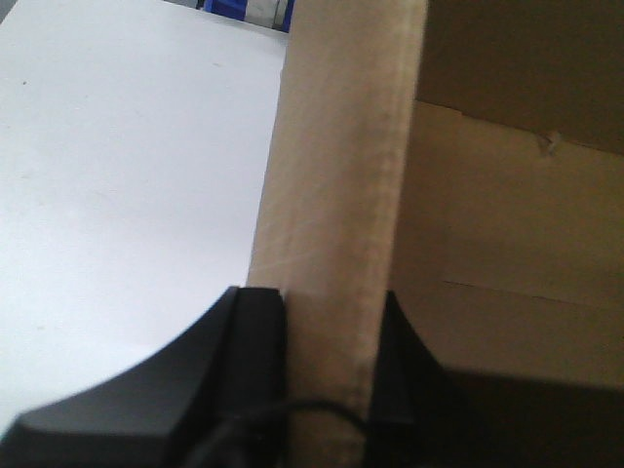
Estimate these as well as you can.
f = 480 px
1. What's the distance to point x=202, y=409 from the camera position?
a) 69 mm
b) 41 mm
a)
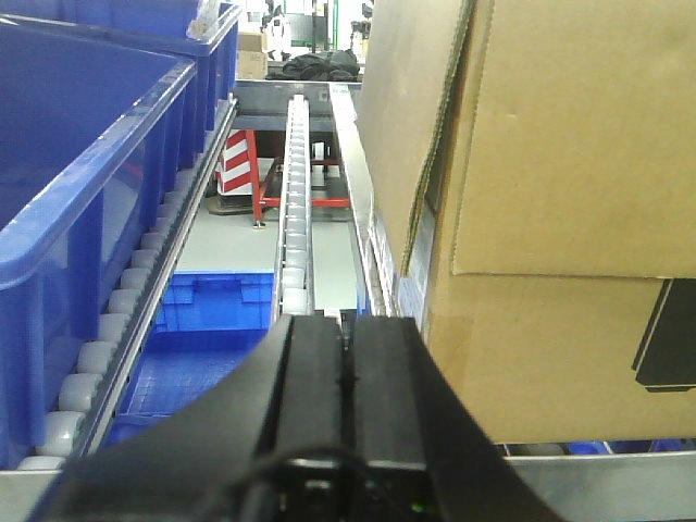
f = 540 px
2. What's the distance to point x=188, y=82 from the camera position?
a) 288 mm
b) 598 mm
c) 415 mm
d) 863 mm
b)
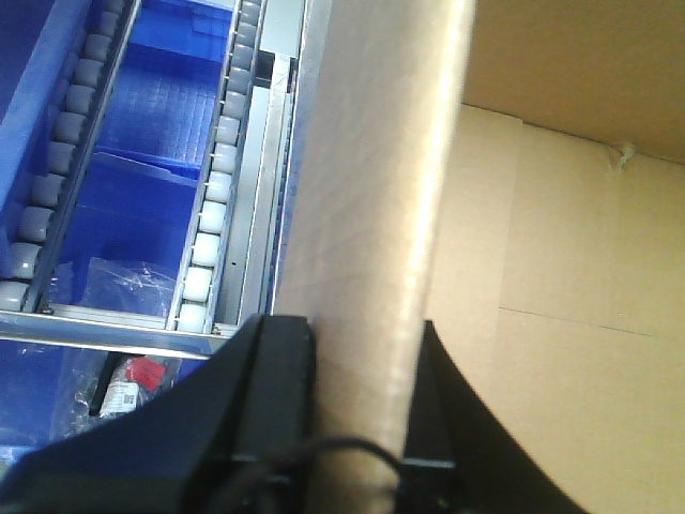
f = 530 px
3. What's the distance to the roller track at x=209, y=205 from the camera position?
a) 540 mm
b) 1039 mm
a)
